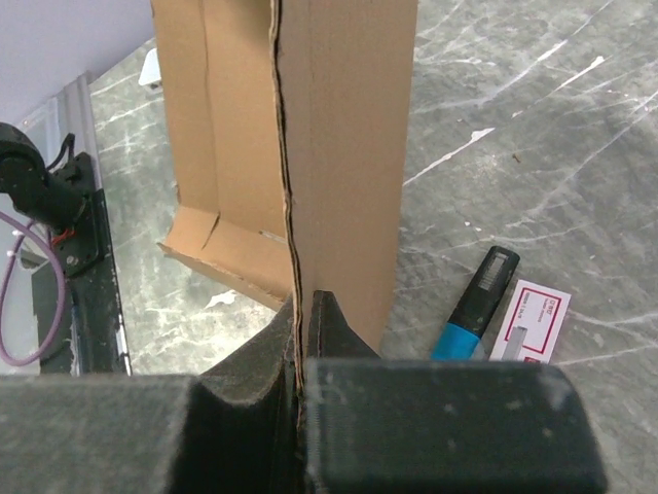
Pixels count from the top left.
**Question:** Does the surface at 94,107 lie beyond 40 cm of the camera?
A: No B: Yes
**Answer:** B: Yes

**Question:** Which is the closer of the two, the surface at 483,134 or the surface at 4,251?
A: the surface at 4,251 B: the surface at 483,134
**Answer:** B: the surface at 483,134

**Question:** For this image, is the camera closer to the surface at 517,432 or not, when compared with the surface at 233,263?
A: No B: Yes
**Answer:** B: Yes

